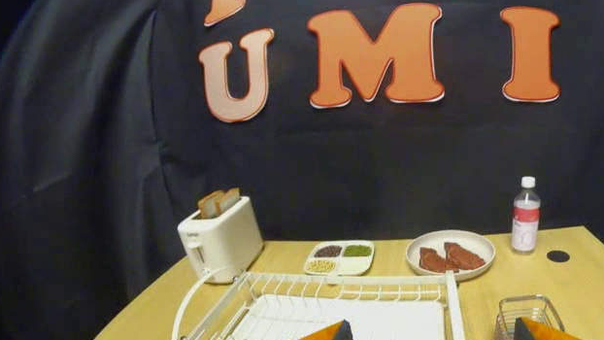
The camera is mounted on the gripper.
The estimated distance from the toaster seen at (219, 237) to the bottle seen at (525, 215) is 0.641 meters.
The camera is separated from the spot at (203, 55) by 0.948 meters.
Taking depth into account, the divided tray seen at (340, 257) and the spot at (596, 105) are 0.797 meters apart.
Of the two, the divided tray seen at (340, 257) and the bottle seen at (525, 215), the one nearest the camera is the bottle.
The spot at (600, 298) is at a depth of 0.313 meters.
